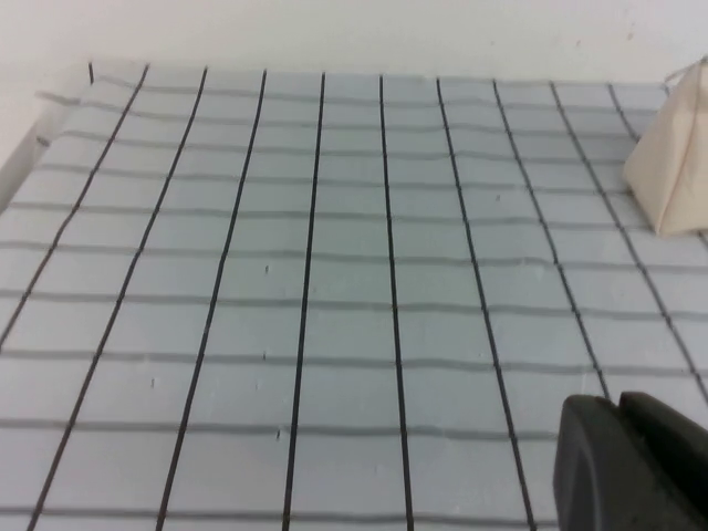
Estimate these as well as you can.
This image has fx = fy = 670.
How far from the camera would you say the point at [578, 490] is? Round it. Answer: 10 cm.
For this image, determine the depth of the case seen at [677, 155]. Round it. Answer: 39 cm.
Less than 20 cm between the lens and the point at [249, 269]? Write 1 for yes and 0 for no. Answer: 0
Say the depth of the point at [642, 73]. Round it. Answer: 57 cm.
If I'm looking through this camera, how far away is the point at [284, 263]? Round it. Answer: 38 cm.
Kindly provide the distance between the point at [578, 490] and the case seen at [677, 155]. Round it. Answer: 34 cm.
